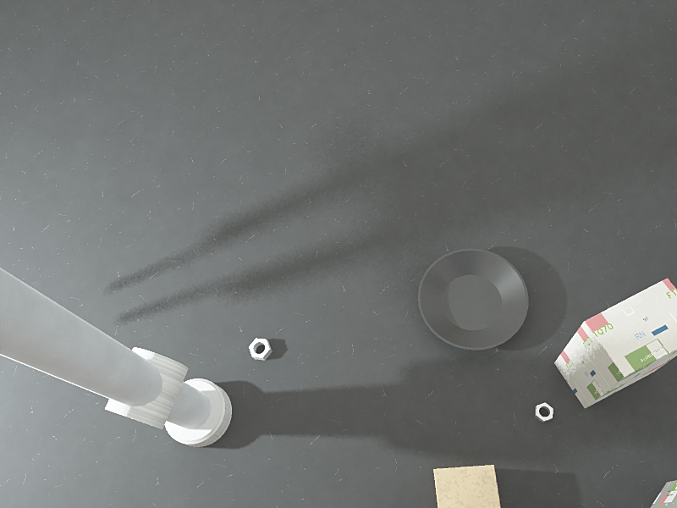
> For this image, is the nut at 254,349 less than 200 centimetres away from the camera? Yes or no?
Yes
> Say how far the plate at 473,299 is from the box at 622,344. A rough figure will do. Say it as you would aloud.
Twenty-three centimetres
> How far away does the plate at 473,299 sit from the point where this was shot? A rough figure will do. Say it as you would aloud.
Seventy-eight centimetres
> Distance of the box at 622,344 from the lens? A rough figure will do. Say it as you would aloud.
Fifty-seven centimetres
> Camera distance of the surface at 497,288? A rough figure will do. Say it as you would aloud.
Seventy-eight centimetres
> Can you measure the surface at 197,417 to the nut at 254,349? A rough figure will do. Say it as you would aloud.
Twelve centimetres
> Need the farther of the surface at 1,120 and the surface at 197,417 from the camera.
The surface at 1,120
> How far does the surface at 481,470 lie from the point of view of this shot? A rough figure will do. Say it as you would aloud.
Sixty-six centimetres
